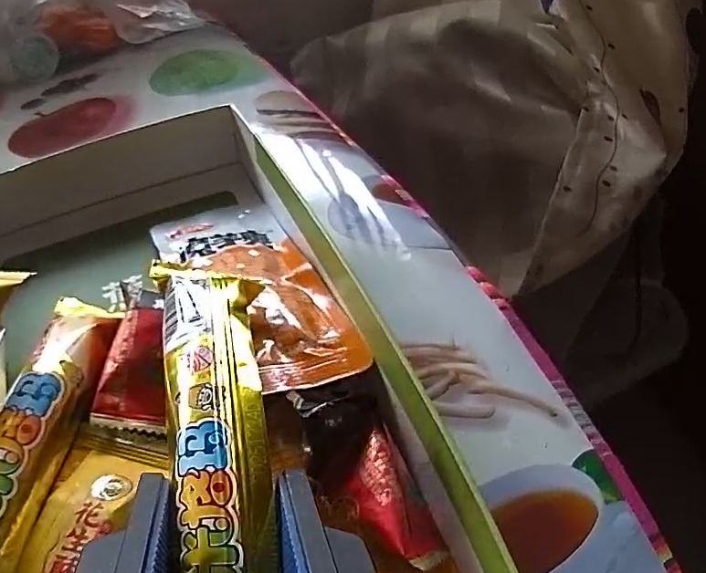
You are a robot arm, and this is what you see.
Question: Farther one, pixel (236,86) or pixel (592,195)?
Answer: pixel (592,195)

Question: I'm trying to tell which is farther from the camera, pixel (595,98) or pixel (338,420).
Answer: pixel (595,98)

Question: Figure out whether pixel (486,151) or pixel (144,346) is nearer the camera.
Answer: pixel (144,346)

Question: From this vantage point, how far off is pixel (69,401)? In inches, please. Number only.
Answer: 6.0

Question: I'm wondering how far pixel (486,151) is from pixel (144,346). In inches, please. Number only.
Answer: 17.3

